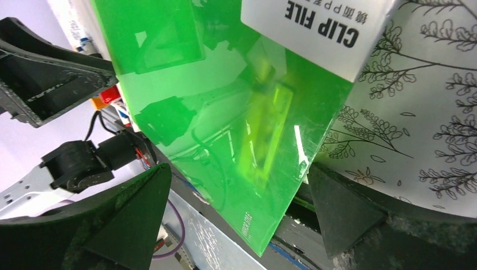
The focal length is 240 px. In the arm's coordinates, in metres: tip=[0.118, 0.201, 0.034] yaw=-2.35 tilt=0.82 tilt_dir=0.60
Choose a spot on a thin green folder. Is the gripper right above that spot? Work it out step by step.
Thin green folder: at (234, 103)
Spot straight below the gripper: (254, 156)
Error right in the image ≈ -0.017 m
Error up in the image ≈ 0.032 m
Image right, in the arm's axes = (cos(yaw), sin(yaw)) = (cos(-2.35), sin(-2.35)) = (-0.703, -0.711)
Image up, in the arm's axes = (-sin(yaw), cos(yaw)) = (0.711, -0.703)
Move = error right * image right + error up * image up = -0.017 * (-0.703, -0.711) + 0.032 * (0.711, -0.703) = (0.035, -0.010) m
New position = tip + move = (0.118, 0.201) + (0.035, -0.010) = (0.153, 0.191) m
Distance to move = sqrt(0.035^2 + (-0.010)^2) = 0.036 m
Lined up (within 0.02 m)? 0.036 >= 0.02, so no
